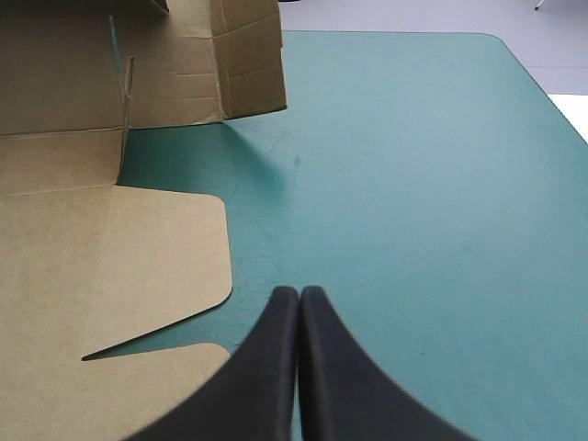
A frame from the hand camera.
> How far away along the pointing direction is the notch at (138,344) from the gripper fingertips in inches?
5.5 inches
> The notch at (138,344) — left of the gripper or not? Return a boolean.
true
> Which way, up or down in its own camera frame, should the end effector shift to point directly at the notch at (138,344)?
down
